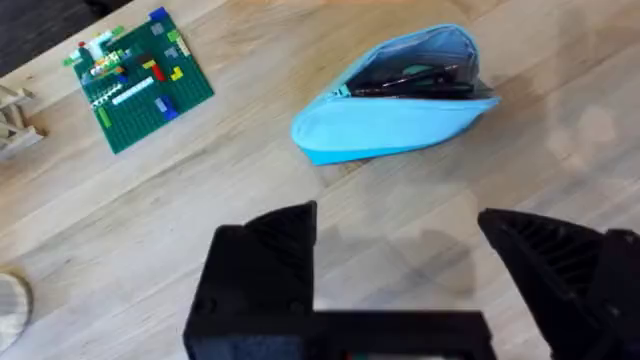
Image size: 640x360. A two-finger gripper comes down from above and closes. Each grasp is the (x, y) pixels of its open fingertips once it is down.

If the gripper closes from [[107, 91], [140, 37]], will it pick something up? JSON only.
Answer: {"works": true}

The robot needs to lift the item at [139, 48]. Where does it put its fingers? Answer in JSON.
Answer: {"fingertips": [[94, 84], [138, 38]]}

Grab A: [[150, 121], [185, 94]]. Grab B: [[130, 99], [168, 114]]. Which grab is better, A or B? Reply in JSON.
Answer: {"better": "A", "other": "finger_hits_object"}

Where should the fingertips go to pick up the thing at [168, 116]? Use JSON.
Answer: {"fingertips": [[155, 115], [180, 100]]}

